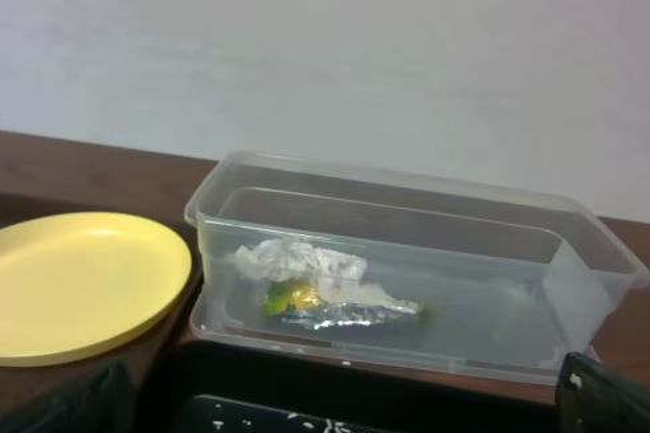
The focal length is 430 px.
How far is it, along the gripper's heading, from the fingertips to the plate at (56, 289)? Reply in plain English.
222 mm from the fingertips.

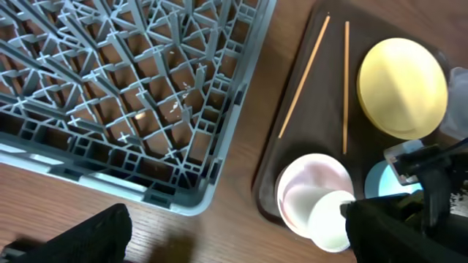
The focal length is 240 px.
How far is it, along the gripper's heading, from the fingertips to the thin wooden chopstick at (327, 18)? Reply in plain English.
397 mm from the fingertips.

